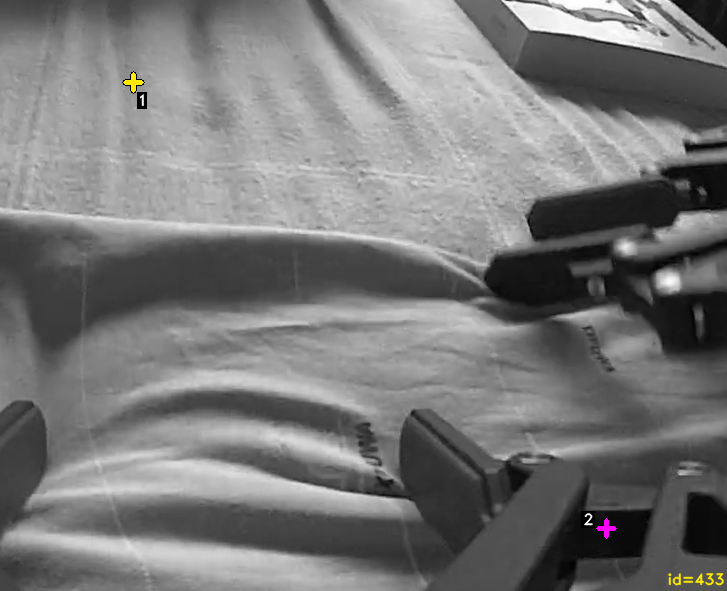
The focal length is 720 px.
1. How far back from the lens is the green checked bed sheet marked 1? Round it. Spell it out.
twenty-five centimetres
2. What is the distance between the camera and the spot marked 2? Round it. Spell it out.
ten centimetres
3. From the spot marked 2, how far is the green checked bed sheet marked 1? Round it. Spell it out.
twenty-three centimetres
